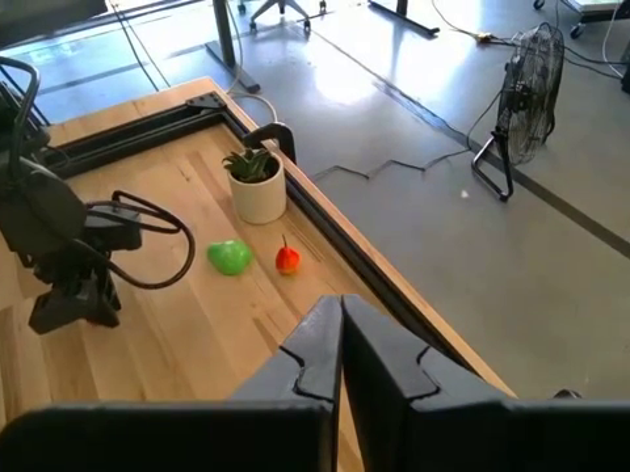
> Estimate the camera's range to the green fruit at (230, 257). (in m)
0.538 m.
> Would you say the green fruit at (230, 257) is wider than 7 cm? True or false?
False.
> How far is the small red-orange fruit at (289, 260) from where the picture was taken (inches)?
20.7 in.
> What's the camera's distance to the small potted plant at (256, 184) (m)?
0.549 m.
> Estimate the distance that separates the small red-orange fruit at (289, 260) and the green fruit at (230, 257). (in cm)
7.6 cm.
